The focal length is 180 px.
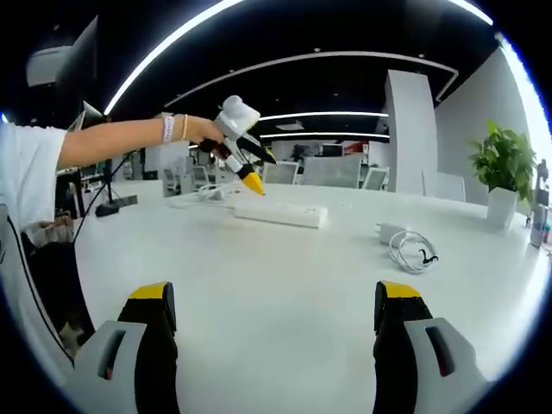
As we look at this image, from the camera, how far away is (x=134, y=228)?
1.018 ft

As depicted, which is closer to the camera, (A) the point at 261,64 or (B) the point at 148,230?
(B) the point at 148,230

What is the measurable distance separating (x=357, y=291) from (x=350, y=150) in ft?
16.707

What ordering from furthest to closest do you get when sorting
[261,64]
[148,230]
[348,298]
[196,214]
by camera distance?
[261,64], [196,214], [148,230], [348,298]

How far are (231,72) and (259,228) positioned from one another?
10.933ft

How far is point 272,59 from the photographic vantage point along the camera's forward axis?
2212mm

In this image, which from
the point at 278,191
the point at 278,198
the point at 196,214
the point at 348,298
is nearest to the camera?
the point at 348,298

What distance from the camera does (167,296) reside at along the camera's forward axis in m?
0.078

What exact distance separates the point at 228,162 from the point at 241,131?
0.067 m

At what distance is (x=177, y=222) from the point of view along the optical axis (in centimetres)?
36.6

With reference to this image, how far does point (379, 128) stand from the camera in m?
4.056

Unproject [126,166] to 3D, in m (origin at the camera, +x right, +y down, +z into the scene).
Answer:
(-4.901, -1.291, 4.434)

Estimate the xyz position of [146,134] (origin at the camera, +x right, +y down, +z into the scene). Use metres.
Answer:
(-0.233, -0.130, 0.251)

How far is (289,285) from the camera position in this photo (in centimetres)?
17.3

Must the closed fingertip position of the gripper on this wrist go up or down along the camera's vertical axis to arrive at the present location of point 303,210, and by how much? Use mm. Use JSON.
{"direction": "up", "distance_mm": 46}

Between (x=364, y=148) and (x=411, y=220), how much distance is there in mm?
4782

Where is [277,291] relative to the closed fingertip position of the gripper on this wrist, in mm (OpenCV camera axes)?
(-9, 27, 36)

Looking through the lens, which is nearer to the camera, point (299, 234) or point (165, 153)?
point (299, 234)

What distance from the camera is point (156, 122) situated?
0.262 metres

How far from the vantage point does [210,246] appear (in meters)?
0.258

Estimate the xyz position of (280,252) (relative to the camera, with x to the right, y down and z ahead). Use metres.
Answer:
(0.008, 0.064, 0.248)

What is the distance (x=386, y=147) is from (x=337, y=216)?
4938 mm

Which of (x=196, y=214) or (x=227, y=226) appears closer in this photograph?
(x=227, y=226)

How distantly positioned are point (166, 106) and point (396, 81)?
5004 mm

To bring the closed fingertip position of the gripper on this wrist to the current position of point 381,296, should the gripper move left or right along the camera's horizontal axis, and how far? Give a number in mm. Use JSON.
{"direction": "right", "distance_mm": 49}

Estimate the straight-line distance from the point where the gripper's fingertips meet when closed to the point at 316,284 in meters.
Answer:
0.061

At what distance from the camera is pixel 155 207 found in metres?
0.503
